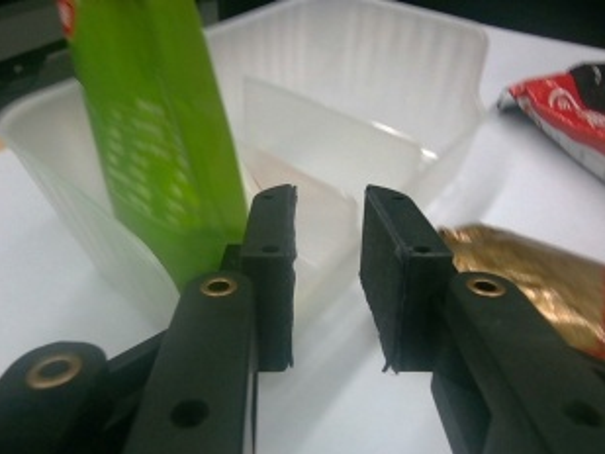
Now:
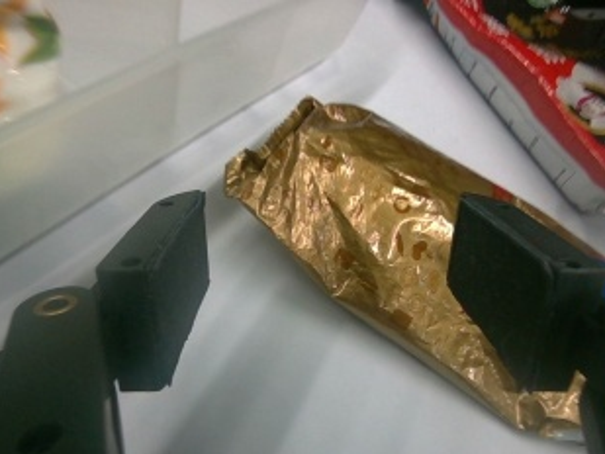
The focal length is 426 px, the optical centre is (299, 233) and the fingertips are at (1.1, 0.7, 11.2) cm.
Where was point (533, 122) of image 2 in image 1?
out of view
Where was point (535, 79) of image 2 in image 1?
out of view
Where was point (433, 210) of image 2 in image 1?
[547, 298]
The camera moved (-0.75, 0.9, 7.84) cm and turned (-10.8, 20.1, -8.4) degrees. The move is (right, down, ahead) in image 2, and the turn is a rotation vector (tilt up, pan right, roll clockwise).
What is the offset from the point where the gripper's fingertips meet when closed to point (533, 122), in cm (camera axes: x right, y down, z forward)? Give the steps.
Match in image 1: out of view, so can't triangulate
Estimated depth ≈ 22.6 cm
Right of the camera ≈ 12.6 cm
Down from the camera ≈ -6.0 cm
From the fingertips = (right, down, depth) - fingertips = (12.6, -6.0, 22.6) - (1.1, 0.7, 11.2) = (11.5, -6.7, 11.4) cm
If I closed now, would that point be between the fingertips? no
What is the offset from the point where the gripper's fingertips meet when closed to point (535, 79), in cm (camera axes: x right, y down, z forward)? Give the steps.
Match in image 1: out of view, so can't triangulate
Estimated depth ≈ 22.1 cm
Right of the camera ≈ 12.4 cm
Down from the camera ≈ -8.1 cm
From the fingertips = (right, down, depth) - fingertips = (12.4, -8.1, 22.1) - (1.1, 0.7, 11.2) = (11.3, -8.8, 10.9) cm
If I closed now, would that point be between the fingertips? no
